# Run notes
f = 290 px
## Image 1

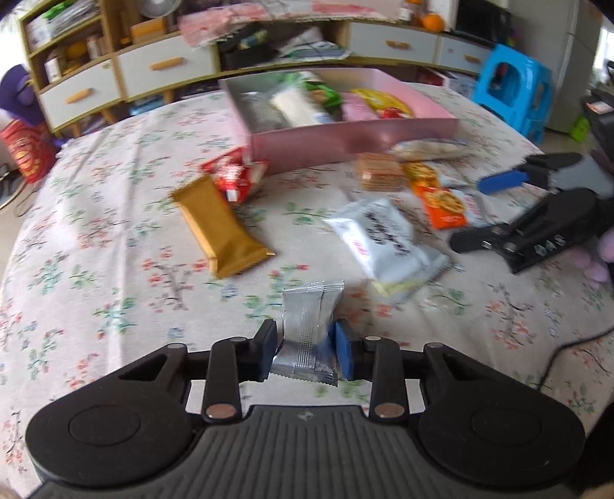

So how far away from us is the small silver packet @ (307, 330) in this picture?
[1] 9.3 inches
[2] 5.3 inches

2

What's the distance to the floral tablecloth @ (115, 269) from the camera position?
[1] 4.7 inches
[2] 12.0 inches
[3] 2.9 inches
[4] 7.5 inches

4

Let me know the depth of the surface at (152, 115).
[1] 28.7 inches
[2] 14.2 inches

2

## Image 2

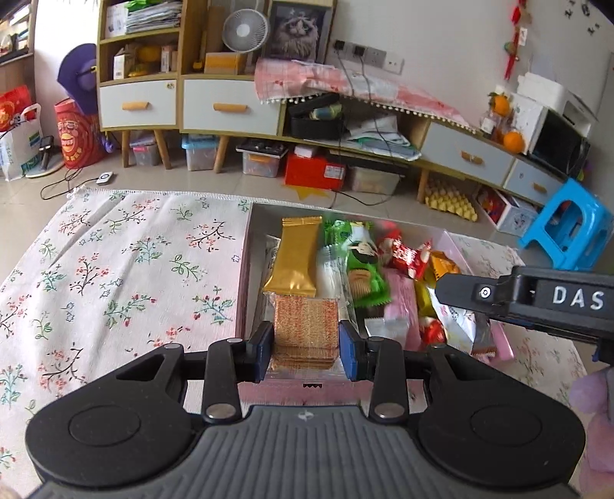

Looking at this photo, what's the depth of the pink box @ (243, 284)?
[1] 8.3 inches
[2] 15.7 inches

1

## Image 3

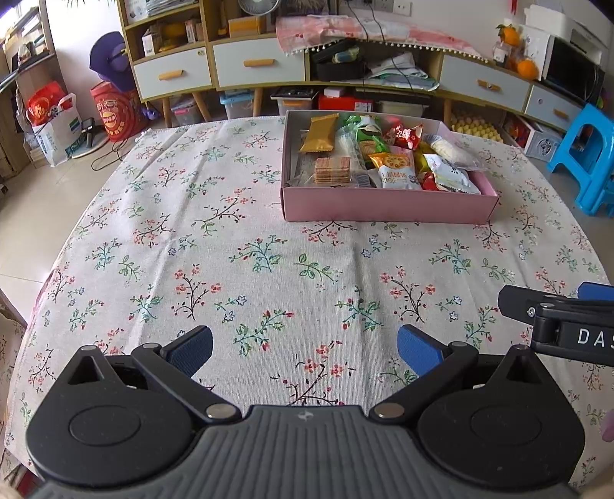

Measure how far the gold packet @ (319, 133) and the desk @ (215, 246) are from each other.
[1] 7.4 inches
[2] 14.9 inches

1

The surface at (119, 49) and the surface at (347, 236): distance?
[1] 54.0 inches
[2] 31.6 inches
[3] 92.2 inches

1

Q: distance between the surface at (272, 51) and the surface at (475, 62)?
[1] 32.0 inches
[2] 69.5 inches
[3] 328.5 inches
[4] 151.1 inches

1

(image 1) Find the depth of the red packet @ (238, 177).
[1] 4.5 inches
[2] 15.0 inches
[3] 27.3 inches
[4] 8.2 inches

4

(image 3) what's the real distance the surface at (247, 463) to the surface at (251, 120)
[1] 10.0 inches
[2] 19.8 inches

2

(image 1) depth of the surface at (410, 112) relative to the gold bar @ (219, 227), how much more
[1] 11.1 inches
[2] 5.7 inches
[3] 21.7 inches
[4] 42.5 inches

2

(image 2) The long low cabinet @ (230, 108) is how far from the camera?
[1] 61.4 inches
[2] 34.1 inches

2

